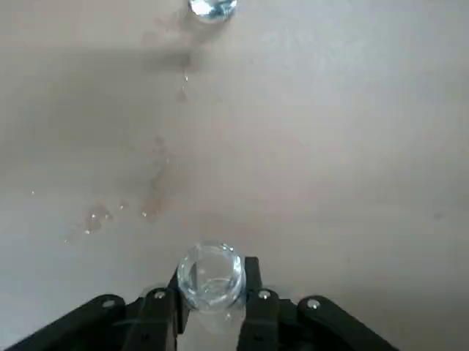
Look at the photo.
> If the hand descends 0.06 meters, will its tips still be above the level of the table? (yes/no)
Yes
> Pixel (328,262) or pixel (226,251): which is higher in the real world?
The one that's higher is pixel (226,251).
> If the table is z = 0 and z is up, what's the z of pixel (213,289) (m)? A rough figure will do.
Relative to the table, the height of pixel (213,289) is 0.16 meters.
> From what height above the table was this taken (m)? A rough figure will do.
The lens's height over the table is 0.29 meters.
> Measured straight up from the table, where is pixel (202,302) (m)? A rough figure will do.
Measured up from the table, pixel (202,302) is at 0.17 meters.
